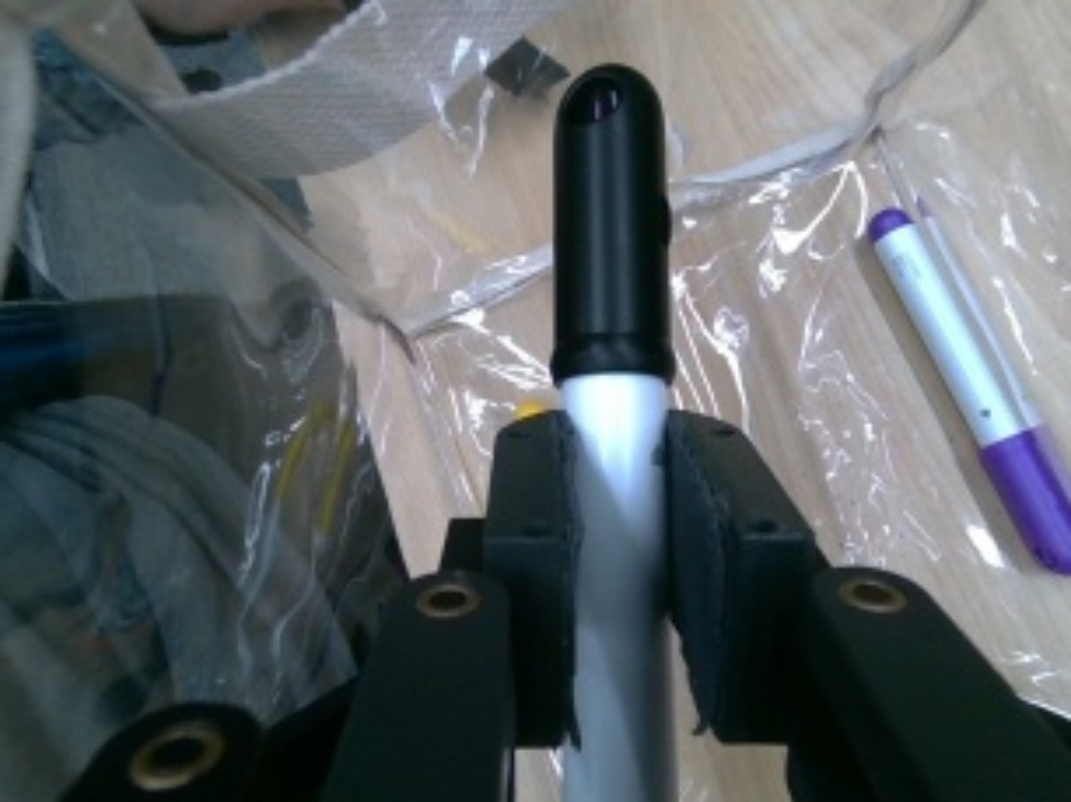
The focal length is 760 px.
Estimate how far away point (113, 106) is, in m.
0.114
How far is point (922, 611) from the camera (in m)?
0.068
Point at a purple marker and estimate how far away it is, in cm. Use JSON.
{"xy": [978, 376], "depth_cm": 25.0}
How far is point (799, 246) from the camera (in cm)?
28.2
